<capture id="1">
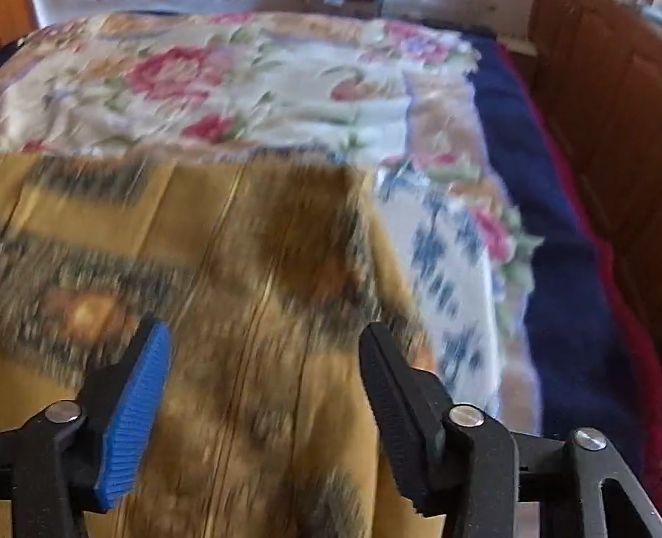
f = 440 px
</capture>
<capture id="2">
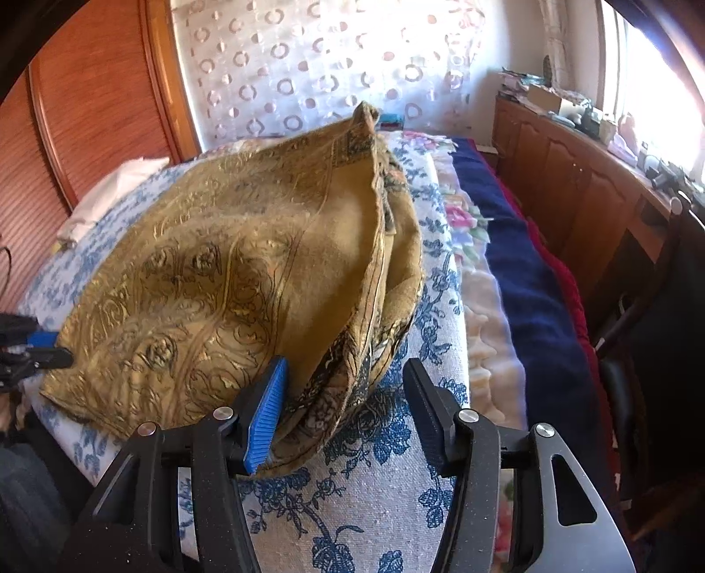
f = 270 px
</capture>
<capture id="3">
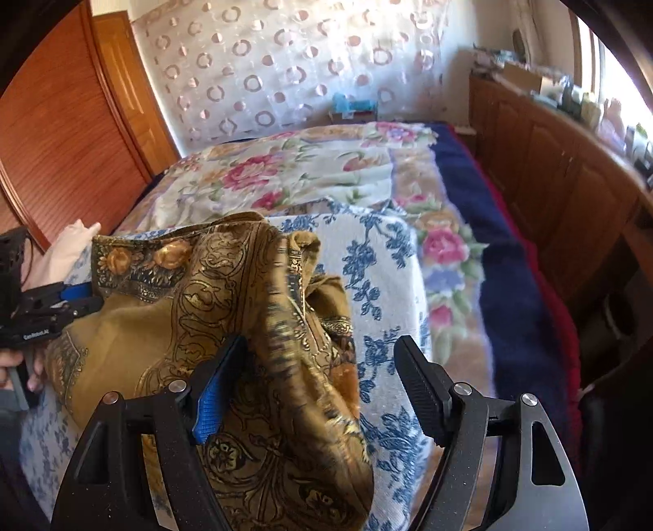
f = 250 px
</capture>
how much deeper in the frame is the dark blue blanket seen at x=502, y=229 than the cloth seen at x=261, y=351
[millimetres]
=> 402
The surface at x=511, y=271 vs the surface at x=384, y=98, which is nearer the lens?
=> surface at x=511, y=271
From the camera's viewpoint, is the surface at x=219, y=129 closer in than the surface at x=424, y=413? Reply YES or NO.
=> NO.
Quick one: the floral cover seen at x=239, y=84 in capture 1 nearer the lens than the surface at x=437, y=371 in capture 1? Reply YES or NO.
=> NO.
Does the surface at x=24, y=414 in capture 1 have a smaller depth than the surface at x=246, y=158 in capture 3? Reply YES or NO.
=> YES.
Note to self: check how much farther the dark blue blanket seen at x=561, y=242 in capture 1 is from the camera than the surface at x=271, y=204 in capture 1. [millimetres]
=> 389
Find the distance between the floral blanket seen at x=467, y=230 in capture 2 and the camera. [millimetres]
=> 630
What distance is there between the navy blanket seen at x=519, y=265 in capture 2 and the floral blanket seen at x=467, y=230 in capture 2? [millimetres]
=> 168
